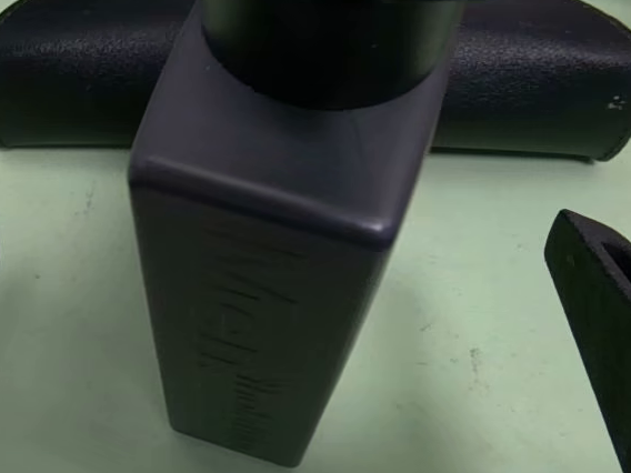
### Figure out the depth difference between the spot at column 166, row 22 and the closer black bottle @ column 267, row 284
(in centimeters) Tell me briefly.
Something like 9.2 cm.

### Judging from the image, how far is the spot at column 273, row 242 from the black bottle @ column 267, row 284, in centimeters? Tell me briefly.
I get 1.0 cm.

### At what distance from the camera does the spot at column 227, row 120 appear, in centimeters? Tell me briefly.
Estimated at 8.5 cm.

### How far away does the spot at column 503, row 179 sit from the point where this was shot, in centimeters? Tell me briefly.
Somewhere near 22.0 cm.

### What's the spatial distance between the spot at column 166, row 22 and the spot at column 503, row 179, in centimeters? Tell me briefly.
About 10.6 cm.

### What is the depth value of the spot at column 429, row 8, in centimeters? Tell me briefly.
That's 7.8 cm.

### how far away is the spot at column 318, row 315 from the camera in this shot
(in centimeters) Tell me briefly.
Roughly 9.8 cm.

### How far off is the spot at column 273, row 242 from whoever took this picture, in centimeters? Tell me briefly.
Roughly 8.5 cm from the viewpoint.

